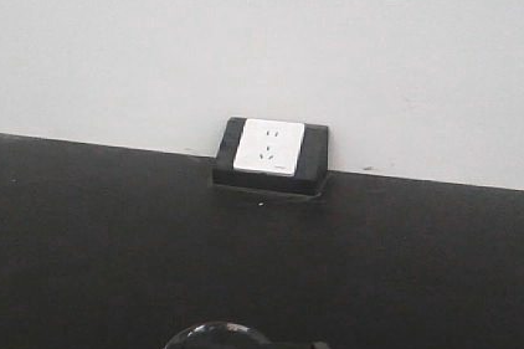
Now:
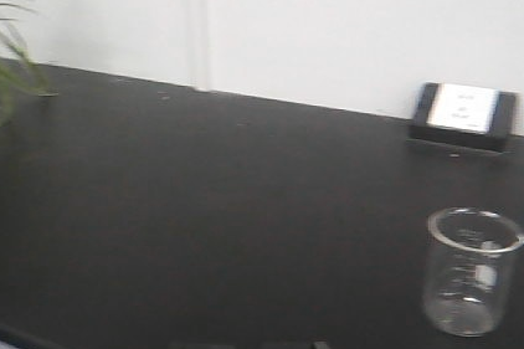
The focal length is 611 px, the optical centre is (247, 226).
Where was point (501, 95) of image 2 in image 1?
[307, 129]
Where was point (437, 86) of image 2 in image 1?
[241, 121]
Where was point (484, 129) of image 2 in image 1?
[293, 171]
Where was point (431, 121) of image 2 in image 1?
[236, 163]
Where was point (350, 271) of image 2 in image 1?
out of view
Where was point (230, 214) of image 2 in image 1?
out of view
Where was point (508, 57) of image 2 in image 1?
[312, 86]
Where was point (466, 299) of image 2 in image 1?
out of view
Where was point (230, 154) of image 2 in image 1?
out of view
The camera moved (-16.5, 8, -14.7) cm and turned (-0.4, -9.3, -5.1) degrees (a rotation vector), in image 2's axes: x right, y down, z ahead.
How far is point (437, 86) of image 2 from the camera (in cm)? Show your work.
In image 1: (241, 121)
Lens distortion: small
Without the rotation = (241, 121) rotated by (0.4, 9.3, 5.1) degrees = (351, 120)
Disparity in x = 351 − 437 = -86 px
Pixels from centre = 351 − 247 = 104 px
Depth = (focal length × move right − pixels from centre × move ahead) ÷ disparity = (611 × (-16.5) − 104 × (-14.7)) ÷ (-86) = (-10081.5 − (-1528.8)) ÷ (-86) = -8552.7 ÷ (-86) = 99.5 cm
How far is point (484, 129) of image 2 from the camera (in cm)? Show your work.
In image 1: (293, 171)
Lens distortion: small
Without the rotation = (293, 171) rotated by (0.4, 9.3, 5.1) degrees = (400, 174)
Disparity in x = 400 − 484 = -84 px
Pixels from centre = 400 − 247 = 153 px
Depth = (focal length × move right − pixels from centre × move ahead) ÷ disparity = (611 × (-16.5) − 153 × (-14.7)) ÷ (-84) = (-10081.5 − (-2249.1)) ÷ (-84) = -7832.4 ÷ (-84) = 93.2 cm
